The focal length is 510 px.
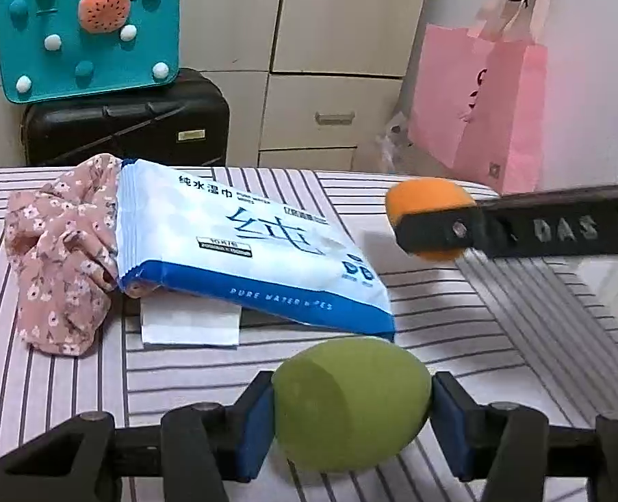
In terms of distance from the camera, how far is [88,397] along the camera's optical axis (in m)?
0.176

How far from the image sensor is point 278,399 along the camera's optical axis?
0.134 meters

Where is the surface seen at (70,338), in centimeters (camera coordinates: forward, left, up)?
(18.5, 9.5, -3.4)

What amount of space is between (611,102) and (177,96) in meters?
0.689

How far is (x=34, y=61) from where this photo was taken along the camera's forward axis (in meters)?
0.675

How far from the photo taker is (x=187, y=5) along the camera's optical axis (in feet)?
2.942

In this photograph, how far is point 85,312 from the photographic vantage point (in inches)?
6.96

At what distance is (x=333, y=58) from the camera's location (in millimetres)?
1089

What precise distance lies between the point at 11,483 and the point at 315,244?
18.3 centimetres

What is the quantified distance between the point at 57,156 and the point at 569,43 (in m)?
0.848

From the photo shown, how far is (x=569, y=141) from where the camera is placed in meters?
0.738

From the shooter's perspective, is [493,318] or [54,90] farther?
[54,90]

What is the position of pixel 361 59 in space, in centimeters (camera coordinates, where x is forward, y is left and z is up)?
(111.6, -11.6, 44.3)

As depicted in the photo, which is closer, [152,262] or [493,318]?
[152,262]

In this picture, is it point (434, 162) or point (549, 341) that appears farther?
point (434, 162)

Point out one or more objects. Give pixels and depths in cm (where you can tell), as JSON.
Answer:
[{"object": "pink paper bag", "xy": [481, 109], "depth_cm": 84.5}, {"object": "pink floral cloth", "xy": [59, 260], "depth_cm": 17.0}, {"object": "green egg-shaped sponge", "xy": [349, 401], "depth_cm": 12.3}, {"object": "orange sponge", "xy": [426, 198]}]

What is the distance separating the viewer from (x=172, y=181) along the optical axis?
0.719 feet

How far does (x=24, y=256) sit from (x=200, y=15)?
87.1cm
